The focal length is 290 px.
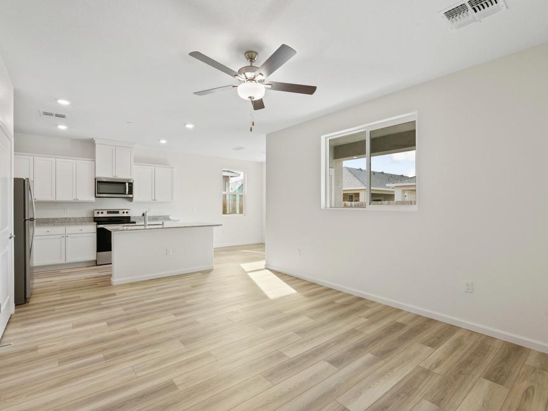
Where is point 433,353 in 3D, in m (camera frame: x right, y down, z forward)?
(1.35, 1.25, 2.47)

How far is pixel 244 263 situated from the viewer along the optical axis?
6.05 m

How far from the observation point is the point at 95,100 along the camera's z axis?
12.6 feet

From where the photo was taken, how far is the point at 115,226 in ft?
16.3

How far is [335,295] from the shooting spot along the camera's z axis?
400cm

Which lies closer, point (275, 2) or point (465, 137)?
point (275, 2)

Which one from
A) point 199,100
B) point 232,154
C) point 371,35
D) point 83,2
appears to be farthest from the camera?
point 232,154

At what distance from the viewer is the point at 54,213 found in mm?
5811

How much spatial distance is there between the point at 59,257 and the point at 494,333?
6689 millimetres

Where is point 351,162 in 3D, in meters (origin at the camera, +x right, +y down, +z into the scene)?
(1.14, -0.63, 4.30)

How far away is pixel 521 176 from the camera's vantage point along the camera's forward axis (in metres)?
2.62

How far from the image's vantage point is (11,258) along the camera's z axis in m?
3.26

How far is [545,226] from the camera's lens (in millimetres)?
2503

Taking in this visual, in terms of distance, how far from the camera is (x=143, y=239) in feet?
15.6

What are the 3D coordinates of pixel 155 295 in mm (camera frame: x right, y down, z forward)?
(-1609, 1227, 3957)

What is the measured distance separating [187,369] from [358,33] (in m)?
2.96

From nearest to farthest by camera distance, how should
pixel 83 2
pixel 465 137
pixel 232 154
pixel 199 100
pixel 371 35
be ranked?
pixel 83 2 < pixel 371 35 < pixel 465 137 < pixel 199 100 < pixel 232 154

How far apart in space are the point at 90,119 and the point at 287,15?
3.95m

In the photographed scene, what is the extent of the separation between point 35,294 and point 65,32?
3459 mm

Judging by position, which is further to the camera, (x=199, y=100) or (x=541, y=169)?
(x=199, y=100)

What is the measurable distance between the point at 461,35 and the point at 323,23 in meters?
1.16

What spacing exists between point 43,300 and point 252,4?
424 centimetres

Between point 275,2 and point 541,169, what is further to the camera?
point 541,169
